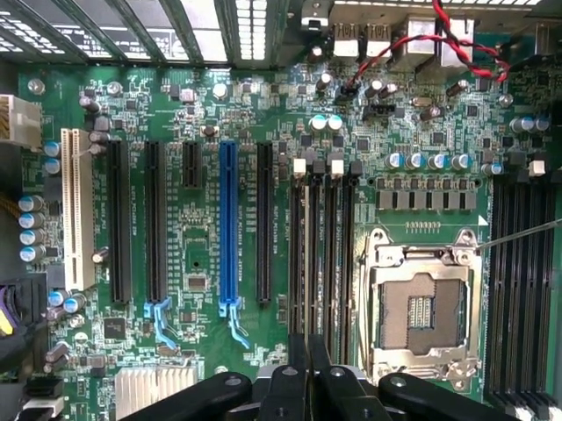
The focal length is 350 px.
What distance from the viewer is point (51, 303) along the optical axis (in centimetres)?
19.3

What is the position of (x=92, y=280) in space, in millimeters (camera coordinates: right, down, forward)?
(-106, 37, 194)

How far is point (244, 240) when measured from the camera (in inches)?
8.06

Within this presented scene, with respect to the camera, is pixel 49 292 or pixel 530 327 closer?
pixel 49 292

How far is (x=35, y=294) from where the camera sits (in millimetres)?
187

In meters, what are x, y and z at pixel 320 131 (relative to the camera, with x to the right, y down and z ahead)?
(0.023, -0.048, 0.200)

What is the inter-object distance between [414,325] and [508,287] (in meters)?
0.065

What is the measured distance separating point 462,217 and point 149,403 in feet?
0.719

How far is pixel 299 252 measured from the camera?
0.675ft

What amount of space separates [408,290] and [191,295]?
0.131 metres

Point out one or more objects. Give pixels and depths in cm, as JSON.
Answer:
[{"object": "open processor socket", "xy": [421, 307], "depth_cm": 21.2}]

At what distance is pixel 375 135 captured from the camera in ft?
0.677

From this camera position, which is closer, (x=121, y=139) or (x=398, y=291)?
(x=121, y=139)

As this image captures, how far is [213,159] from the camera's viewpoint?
0.659 feet

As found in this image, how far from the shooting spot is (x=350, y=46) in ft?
0.610

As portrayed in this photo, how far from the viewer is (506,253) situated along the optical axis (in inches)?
8.46

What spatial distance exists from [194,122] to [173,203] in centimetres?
4.8

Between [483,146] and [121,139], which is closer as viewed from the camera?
[121,139]
